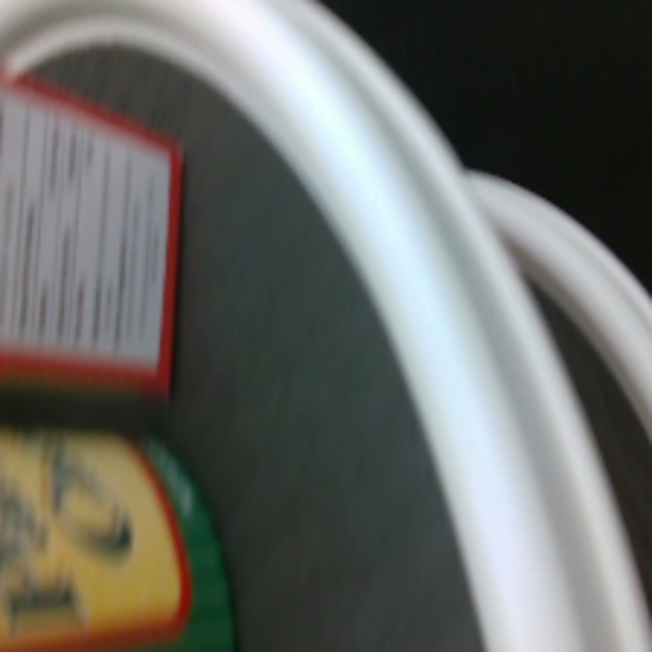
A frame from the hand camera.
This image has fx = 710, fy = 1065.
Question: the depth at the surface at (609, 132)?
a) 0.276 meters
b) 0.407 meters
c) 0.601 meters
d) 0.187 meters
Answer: a

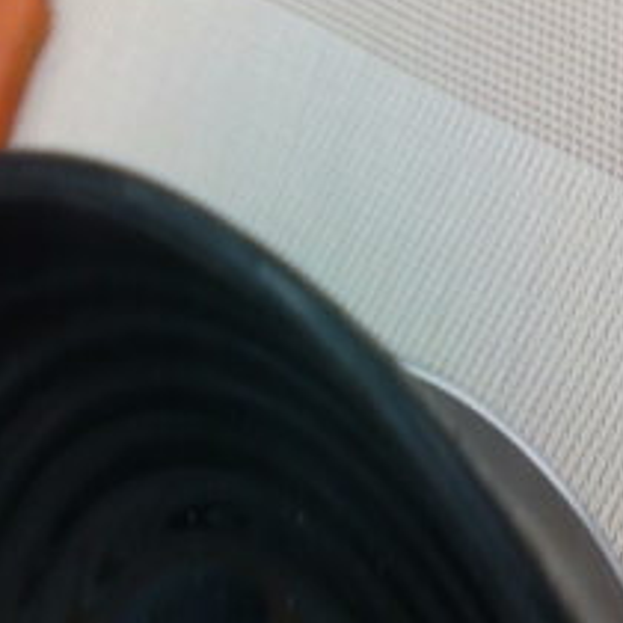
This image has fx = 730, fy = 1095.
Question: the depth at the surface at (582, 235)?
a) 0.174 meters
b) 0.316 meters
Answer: a

